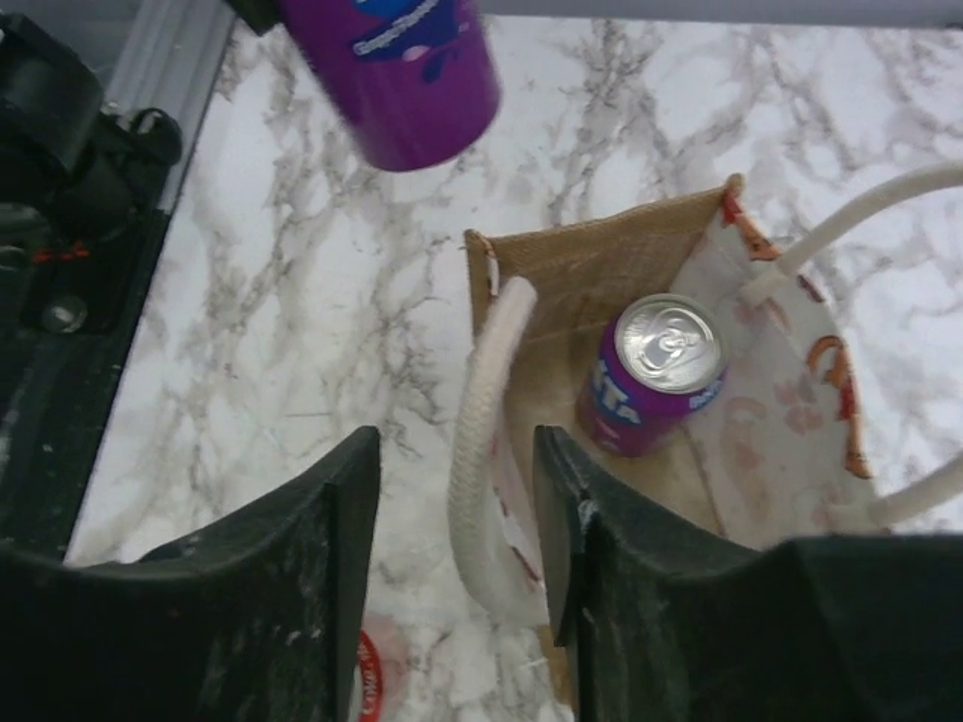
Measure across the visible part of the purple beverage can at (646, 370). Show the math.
Actual span: about 6.0 cm
Edge pixels: (609, 324), (684, 418)
Span in pixels = sqrt((684 - 609)^2 + (418 - 324)^2) = 120 px
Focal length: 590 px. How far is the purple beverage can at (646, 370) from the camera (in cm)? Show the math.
Depth = focal length * actual span / span in pixels = 590 * 6.0 / 120 = 29.5 cm
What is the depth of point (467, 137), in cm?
22.6
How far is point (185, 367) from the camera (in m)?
0.42
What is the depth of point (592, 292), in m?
0.35
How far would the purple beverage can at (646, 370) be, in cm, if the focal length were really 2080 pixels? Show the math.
Depth = focal length * actual span / span in pixels = 2080 * 6.0 / 120 = 104.0 cm
